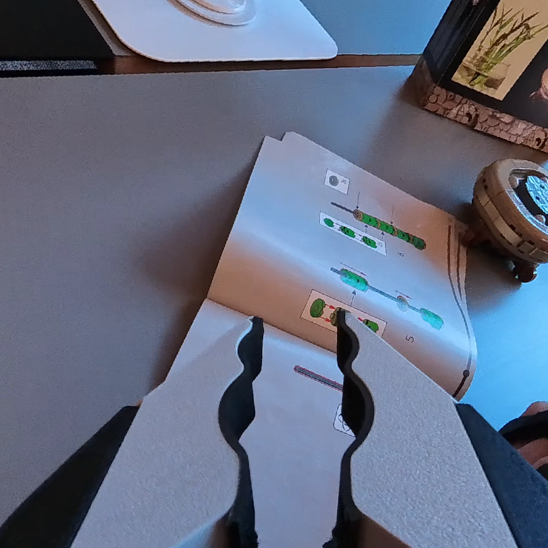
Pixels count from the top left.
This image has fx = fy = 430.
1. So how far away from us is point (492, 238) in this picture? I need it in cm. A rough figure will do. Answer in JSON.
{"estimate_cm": 36}
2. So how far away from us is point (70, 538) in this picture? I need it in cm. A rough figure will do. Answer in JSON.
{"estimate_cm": 6}
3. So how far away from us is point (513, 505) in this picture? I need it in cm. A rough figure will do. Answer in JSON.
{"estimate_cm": 6}
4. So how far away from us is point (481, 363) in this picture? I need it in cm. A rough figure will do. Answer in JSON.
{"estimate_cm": 30}
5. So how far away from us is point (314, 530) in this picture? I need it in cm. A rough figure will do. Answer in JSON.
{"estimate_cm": 19}
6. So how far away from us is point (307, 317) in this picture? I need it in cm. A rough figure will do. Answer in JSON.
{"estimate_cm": 26}
